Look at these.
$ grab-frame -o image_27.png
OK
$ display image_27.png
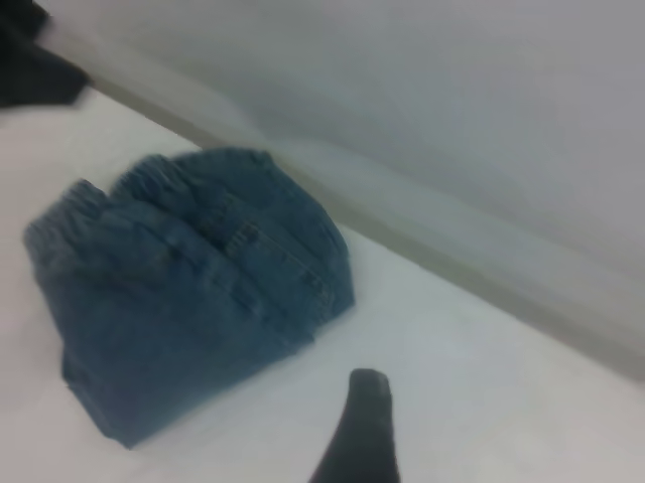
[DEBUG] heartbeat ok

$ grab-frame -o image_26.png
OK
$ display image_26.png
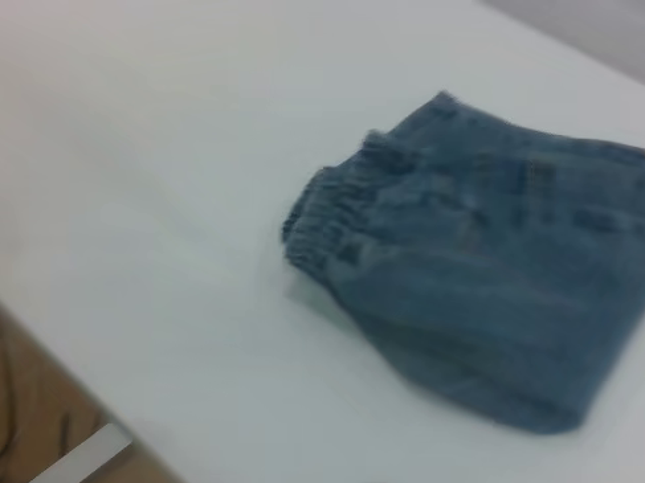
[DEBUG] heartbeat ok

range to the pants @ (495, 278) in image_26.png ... 59 cm
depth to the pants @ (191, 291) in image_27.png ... 61 cm
